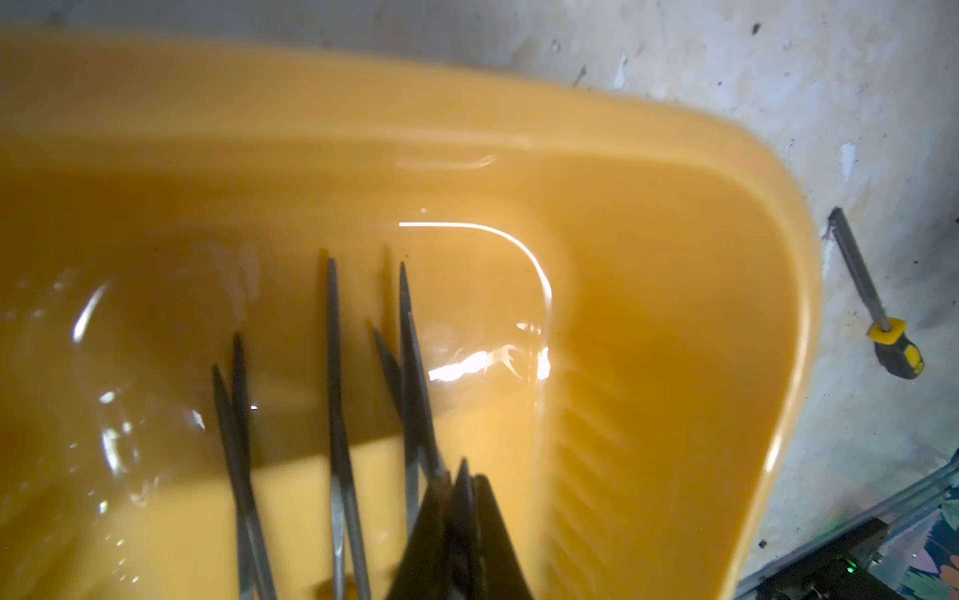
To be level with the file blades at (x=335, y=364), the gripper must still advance 1.7 cm.
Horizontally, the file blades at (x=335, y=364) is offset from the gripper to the left.
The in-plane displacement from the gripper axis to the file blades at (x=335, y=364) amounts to 3.8 cm to the left and 2.9 cm up.
